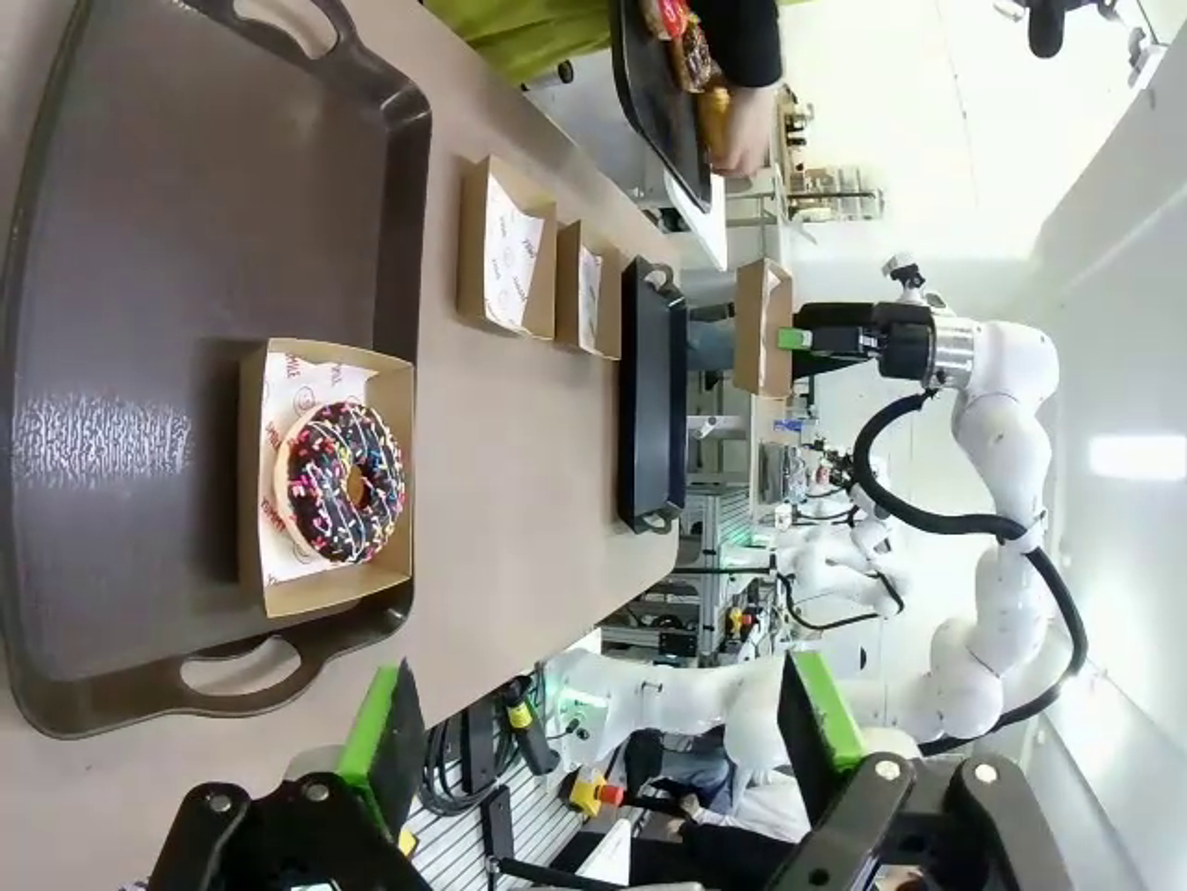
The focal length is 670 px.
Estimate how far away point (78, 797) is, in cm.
22.0
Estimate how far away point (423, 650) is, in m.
0.50
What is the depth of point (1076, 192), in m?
2.92
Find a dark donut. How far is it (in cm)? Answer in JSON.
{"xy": [344, 437], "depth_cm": 35.8}
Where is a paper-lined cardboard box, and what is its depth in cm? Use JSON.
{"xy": [522, 255], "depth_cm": 63.6}
